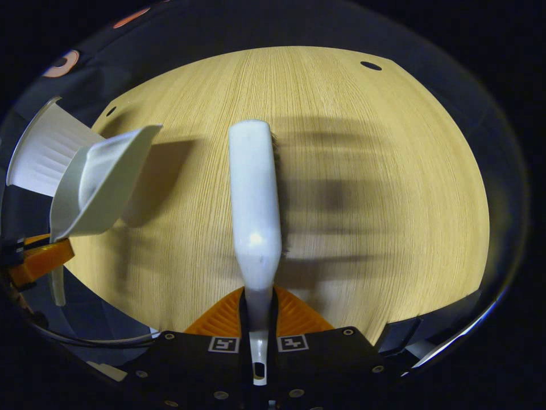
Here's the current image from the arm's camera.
Let me know the depth of the light wood-grain table near [353, 171]. Tell me briefly. Looks like 18.0 centimetres.
Estimate the distance from the camera to the surface at [187, 201]. Tell me briefly. About 20.0 centimetres from the camera.
How much further from the lens than the surface at [386, 282] is the surface at [185, 164]? Tell me briefly. The gap is 6.4 centimetres.
From the camera, how far is the surface at [370, 123]? Tell me briefly. About 19.2 centimetres from the camera.
